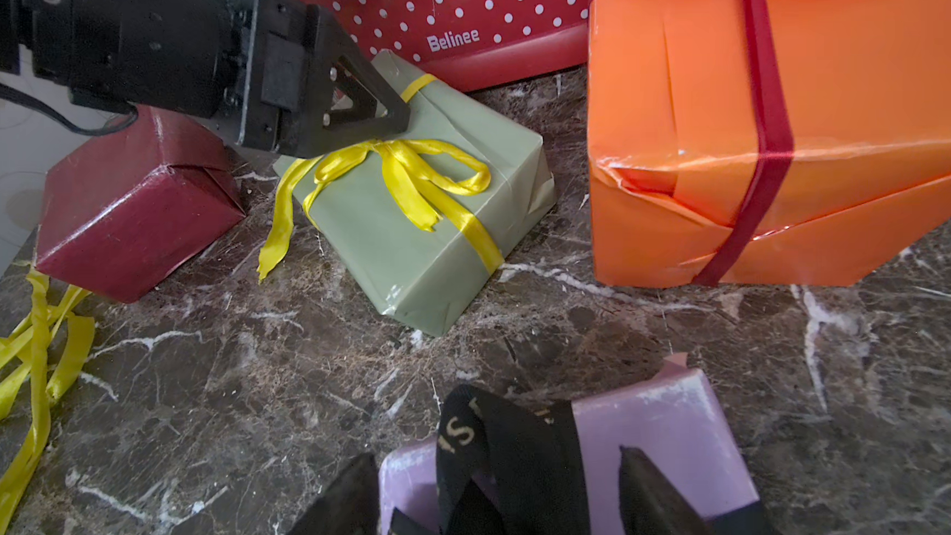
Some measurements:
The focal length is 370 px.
In the gripper's frame of reference, is the yellow ribbon seen at [417, 185] up or down from the jaws' axis, and how much? Reply in plain English. In the tool frame, the up-or-down offset from the tool line to the yellow ribbon seen at [417, 185] is 27 millimeters up.
Tell me the sideways distance I'd have to cover to line up with the yellow ribbon seen at [417, 185]. Reply in plain English. The left/right gap between the gripper fingers and the yellow ribbon seen at [417, 185] measures 48 millimeters to the left.
State the distance between the gripper fingertips and the olive green box seen at [420, 272]. Reply in plain English. Straight-line range from the fingertips to the olive green box seen at [420, 272]: 126 millimeters.
How much approach distance remains between the fingertips and the yellow ribbon seen at [417, 185]? Reply in plain English. The remaining forward travel before the fingers are even with the yellow ribbon seen at [417, 185] is 150 millimeters.
